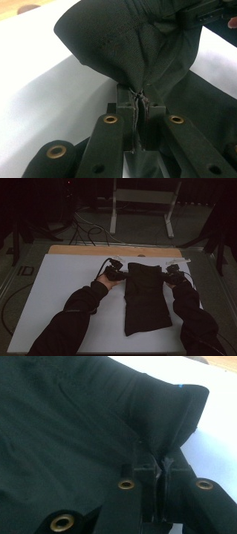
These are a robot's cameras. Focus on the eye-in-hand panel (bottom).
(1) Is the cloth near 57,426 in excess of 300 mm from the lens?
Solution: no
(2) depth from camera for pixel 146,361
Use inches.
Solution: about 10.4 in
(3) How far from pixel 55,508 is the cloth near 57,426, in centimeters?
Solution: about 6.9 cm
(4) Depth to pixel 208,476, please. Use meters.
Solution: about 0.174 m
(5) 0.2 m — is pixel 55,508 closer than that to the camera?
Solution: yes
